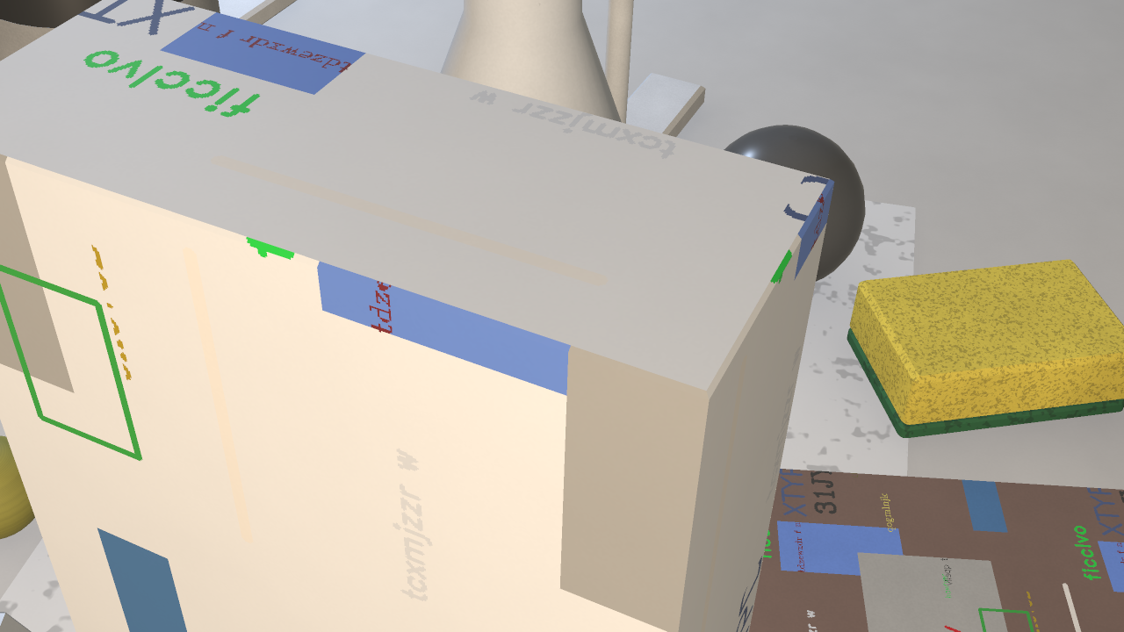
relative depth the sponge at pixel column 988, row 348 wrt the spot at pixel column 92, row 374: 216 mm
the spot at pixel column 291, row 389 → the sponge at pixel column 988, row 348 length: 316 mm
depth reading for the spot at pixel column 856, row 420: 488 mm
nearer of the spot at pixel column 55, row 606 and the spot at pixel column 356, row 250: the spot at pixel column 356, row 250
